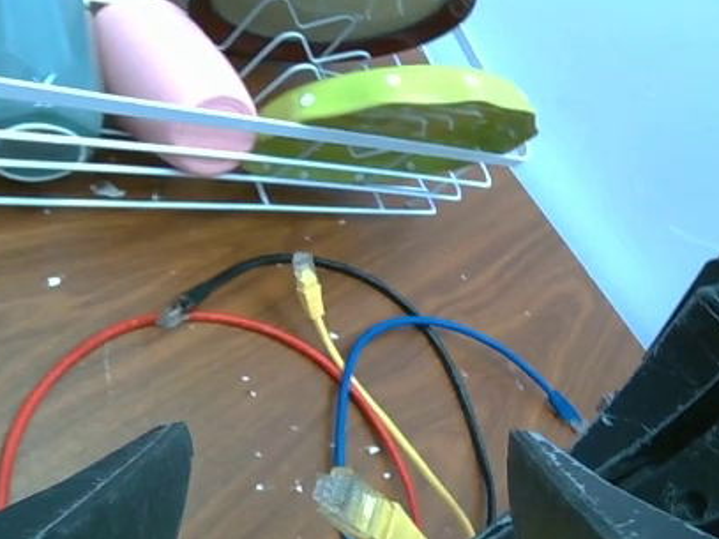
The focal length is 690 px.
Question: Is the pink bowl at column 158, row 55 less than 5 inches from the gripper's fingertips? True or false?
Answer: False

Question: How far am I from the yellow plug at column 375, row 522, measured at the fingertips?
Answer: 3.1 centimeters

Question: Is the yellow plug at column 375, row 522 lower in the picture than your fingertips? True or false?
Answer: True

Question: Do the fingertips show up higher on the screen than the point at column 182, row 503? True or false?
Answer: True

